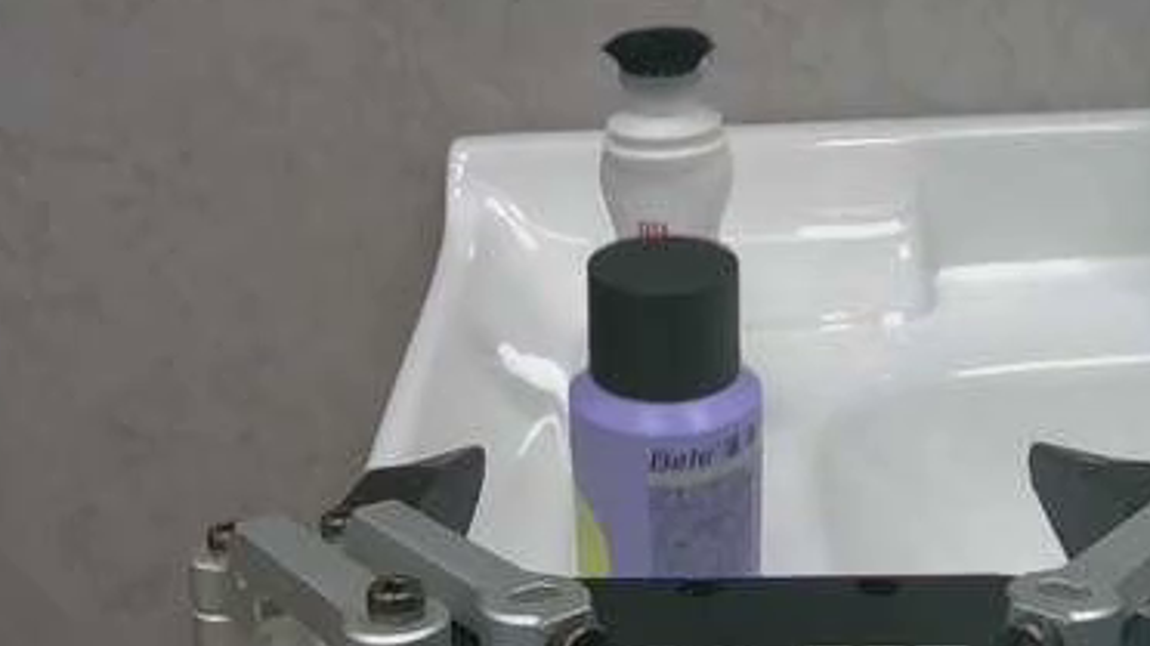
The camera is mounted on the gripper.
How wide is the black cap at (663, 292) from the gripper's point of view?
3.3cm
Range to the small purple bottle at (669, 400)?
26.5cm
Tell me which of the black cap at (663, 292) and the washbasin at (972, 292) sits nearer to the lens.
The black cap
